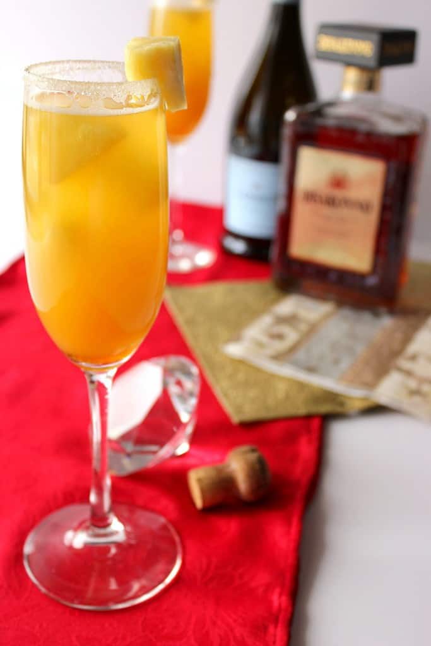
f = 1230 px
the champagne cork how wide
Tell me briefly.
About 0.025 m.
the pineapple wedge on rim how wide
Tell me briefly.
About 0.027 m.
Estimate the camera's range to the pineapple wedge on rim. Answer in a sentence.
I'd estimate 0.553 m.
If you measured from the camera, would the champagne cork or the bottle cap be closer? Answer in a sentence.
The champagne cork is nearer the lens.
